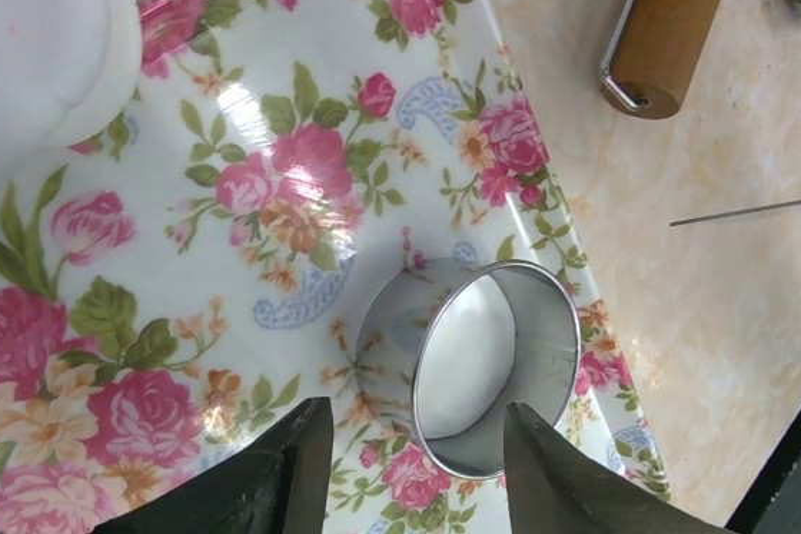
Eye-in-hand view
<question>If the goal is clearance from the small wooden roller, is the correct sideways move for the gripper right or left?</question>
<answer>left</answer>
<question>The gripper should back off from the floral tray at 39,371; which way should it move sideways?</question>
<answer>right</answer>
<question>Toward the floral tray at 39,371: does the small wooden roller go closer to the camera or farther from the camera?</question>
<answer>closer</answer>
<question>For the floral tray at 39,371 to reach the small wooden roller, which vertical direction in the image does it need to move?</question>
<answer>up</answer>
